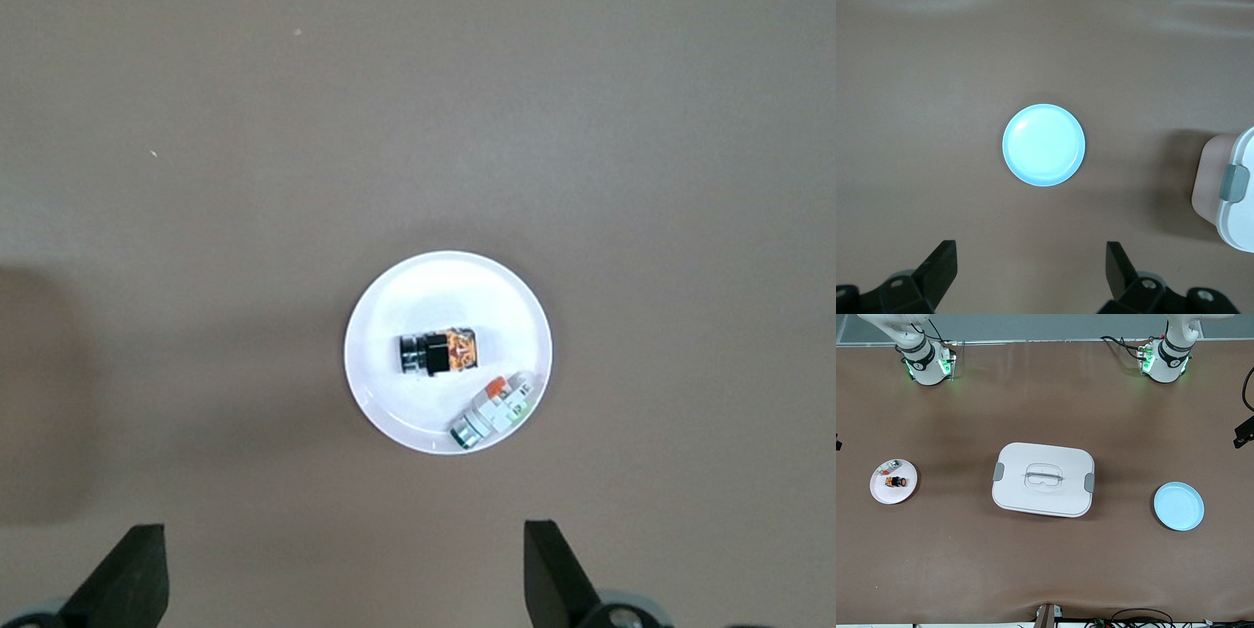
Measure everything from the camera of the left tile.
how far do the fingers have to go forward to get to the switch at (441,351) Roughly 37.4 cm ahead of the tips.
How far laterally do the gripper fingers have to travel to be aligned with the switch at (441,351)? Something like 6.5 cm right.
